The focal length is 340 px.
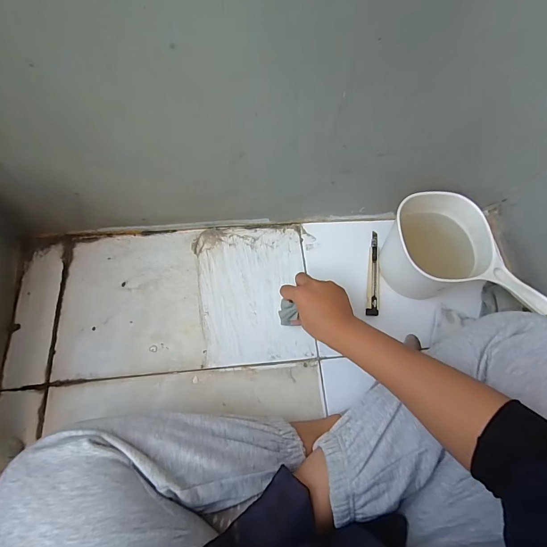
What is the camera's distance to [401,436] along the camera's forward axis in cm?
37.2

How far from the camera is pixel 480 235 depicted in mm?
519

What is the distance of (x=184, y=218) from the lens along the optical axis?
0.552m

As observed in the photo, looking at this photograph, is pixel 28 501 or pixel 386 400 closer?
pixel 28 501

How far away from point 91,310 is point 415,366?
18.85 inches

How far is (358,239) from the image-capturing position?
0.612 metres

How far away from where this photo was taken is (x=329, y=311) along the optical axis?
425 millimetres

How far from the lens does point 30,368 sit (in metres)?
0.504

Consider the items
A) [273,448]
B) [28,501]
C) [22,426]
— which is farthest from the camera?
[22,426]

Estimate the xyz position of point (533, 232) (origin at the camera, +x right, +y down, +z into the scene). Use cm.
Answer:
(41.7, -6.6, 54.3)

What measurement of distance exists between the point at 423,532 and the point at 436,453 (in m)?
0.086

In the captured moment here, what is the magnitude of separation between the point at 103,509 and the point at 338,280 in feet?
1.435

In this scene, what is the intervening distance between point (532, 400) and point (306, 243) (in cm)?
38.0

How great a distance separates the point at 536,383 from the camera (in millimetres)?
342

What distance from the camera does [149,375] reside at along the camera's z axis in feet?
1.665

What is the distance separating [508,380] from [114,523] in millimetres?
404

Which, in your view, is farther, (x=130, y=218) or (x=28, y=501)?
(x=130, y=218)

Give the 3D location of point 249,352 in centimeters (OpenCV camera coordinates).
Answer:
(-3.8, 12.3, 52.9)

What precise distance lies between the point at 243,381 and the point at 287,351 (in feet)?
0.266

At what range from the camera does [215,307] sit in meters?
0.552

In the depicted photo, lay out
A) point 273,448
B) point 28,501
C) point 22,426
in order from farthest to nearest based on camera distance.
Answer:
point 22,426 > point 273,448 > point 28,501

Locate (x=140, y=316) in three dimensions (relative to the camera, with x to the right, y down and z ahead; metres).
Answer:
(-0.212, 0.069, 0.540)

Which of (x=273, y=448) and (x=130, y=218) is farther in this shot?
(x=130, y=218)
